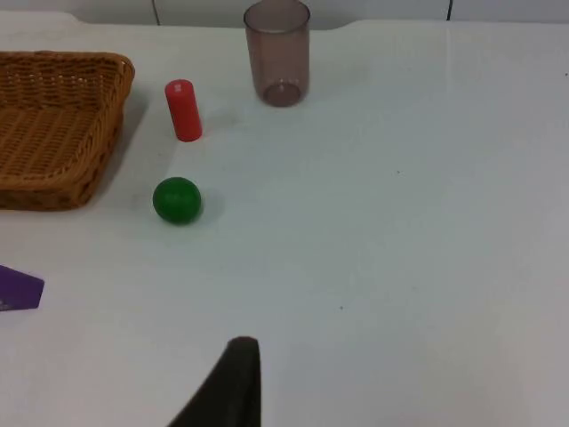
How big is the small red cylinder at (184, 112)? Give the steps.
Real size ≈ 6.7 cm
Edges: (176, 80), (191, 141)
Size in pixels = √((191 - 176)² + (141 - 80)²) = 63 px
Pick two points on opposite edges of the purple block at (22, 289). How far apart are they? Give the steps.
Real size ≈ 3.0 cm
Edges: (22, 273), (22, 309)
Size in pixels = 309 - 273 = 36 px
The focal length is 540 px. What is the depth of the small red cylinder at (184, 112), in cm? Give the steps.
Distance from the camera = focal length · real size / size in pixels = 540 · 6.7 / 63 = 57.4 cm
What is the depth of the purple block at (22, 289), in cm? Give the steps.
Distance from the camera = focal length · real size / size in pixels = 540 · 3.0 / 36 = 45.0 cm
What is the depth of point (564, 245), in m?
0.470
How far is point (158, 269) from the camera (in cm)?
48.0
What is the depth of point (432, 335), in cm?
41.9
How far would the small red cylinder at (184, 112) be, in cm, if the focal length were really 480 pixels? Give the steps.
Distance from the camera = focal length · real size / size in pixels = 480 · 6.7 / 63 = 51.0 cm
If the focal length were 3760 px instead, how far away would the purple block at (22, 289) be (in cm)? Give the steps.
Distance from the camera = focal length · real size / size in pixels = 3760 · 3.0 / 36 = 313.3 cm
